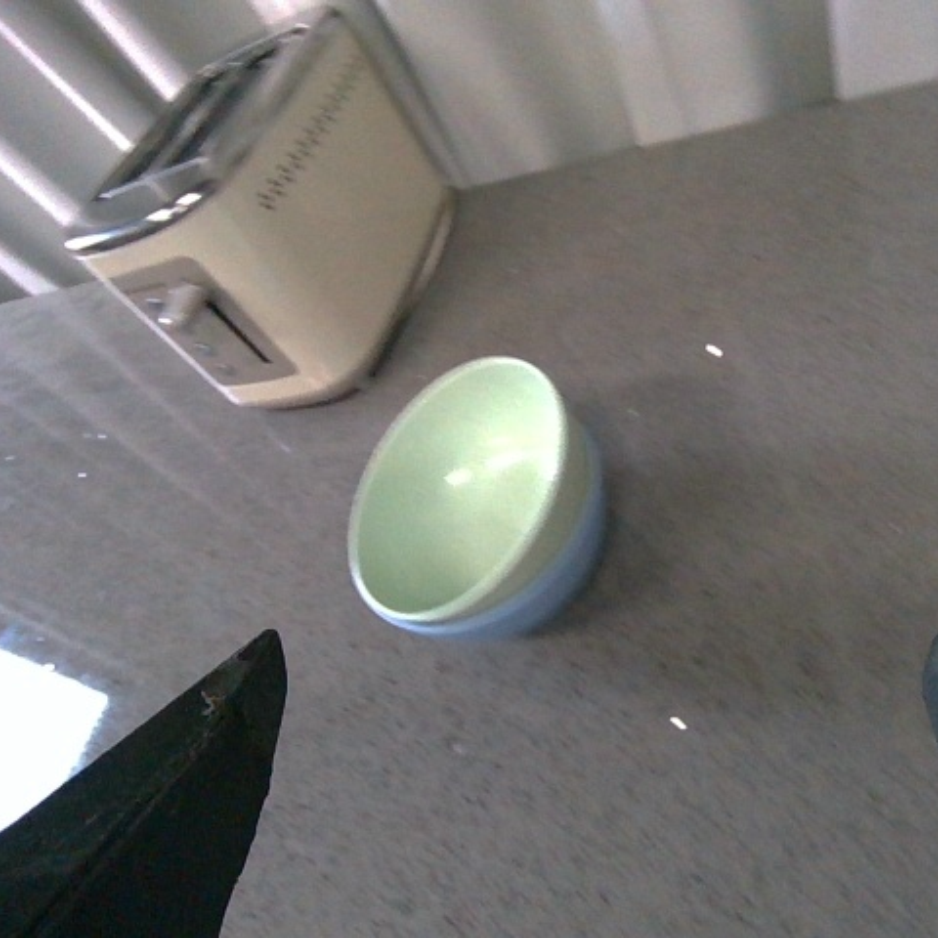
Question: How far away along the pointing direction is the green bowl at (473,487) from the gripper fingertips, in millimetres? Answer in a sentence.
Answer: The along-axis distance from the fingertips to the green bowl at (473,487) works out to 296mm.

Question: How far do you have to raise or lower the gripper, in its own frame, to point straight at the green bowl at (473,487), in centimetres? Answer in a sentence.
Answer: For the arm to point straight at the green bowl at (473,487), its up/down shift in the tool frame is 15.1cm down.

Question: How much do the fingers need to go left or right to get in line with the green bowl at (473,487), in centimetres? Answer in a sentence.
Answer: Seen from the wrist camera, the green bowl at (473,487) is offset from the fingertips by 3.7cm to the left.

